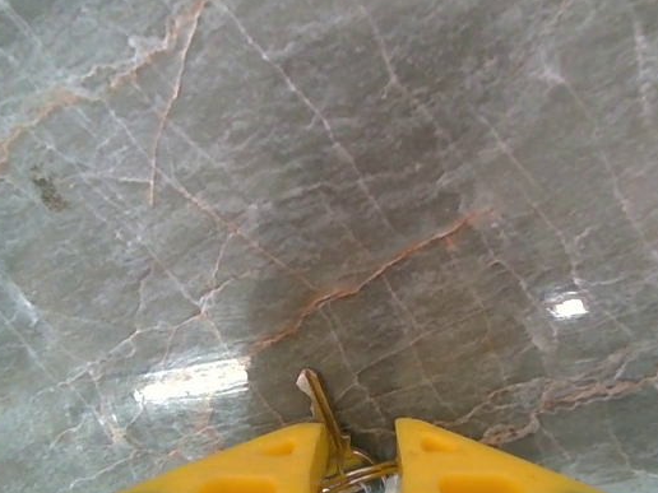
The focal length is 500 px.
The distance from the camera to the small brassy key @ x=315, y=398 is 9.0 cm.
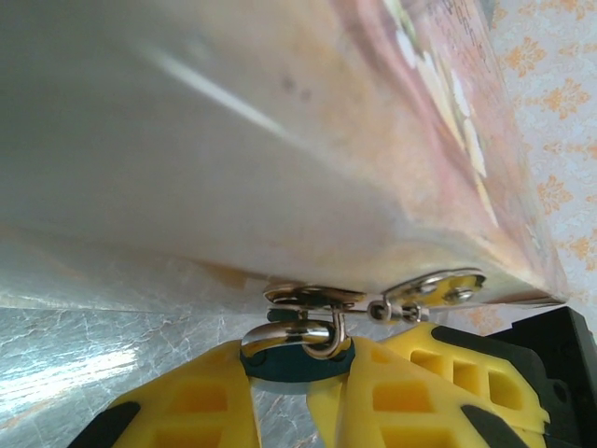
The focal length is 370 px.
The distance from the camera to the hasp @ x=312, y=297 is 7.8 cm.
